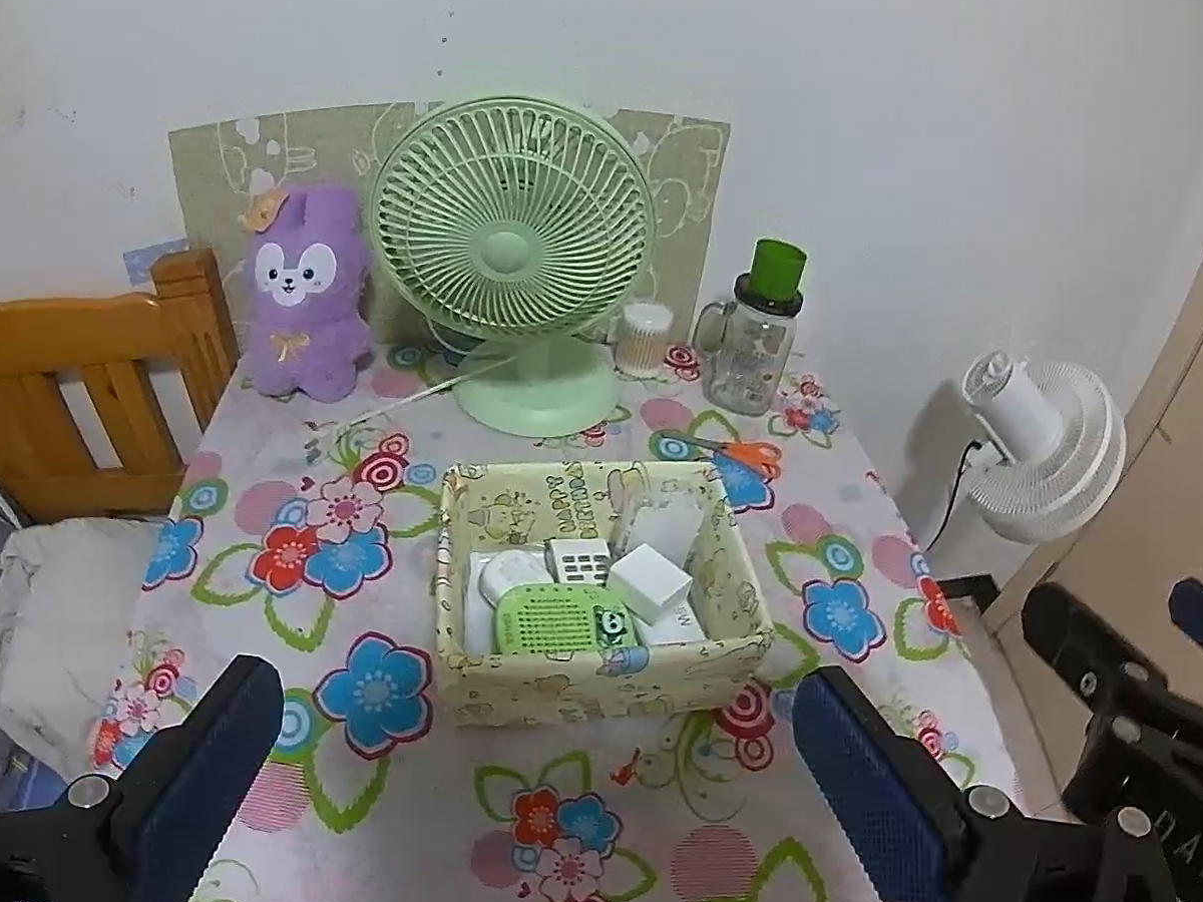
Q: Suppose the robot picks up the purple plush, then the cotton swab jar. Which way does its hand move between the picks, left or right?
A: right
Q: Where, left or right, would the purple plush be in a left-right mirrored copy of the picture?
A: right
Q: To set a sponge in the same half of the image as the part of the wooden headboard near [26, 387], should the robot put it in the right or left half?
A: left
Q: If the lens is focused on the green desk fan, should I tell the photographer to turn the focus farther or nearer to sharpen the cotton swab jar?
A: farther
Q: To slide the wooden headboard near [26, 387] toward the centre of the photo, which side of it should I push, right or left?
A: left
Q: If pixels are streamed from the bottom row upward, does the white cube charger arrive after the purple plush?
A: no
